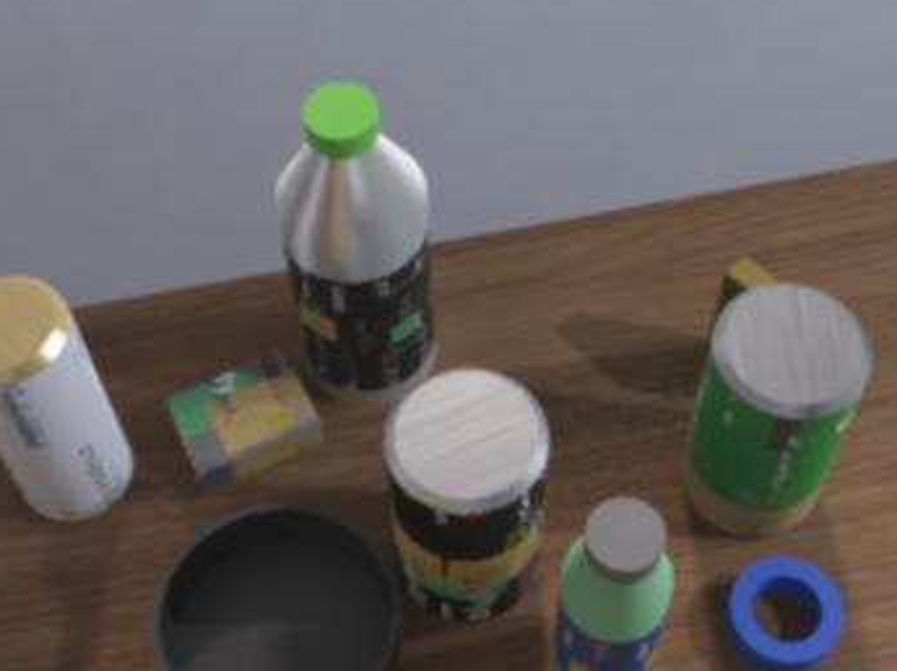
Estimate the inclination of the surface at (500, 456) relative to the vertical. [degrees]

90

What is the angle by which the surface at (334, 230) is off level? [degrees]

61

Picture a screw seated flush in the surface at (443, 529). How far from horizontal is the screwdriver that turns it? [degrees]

0

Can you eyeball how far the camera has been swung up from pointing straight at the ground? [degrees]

33

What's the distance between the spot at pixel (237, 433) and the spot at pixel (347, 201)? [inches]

6

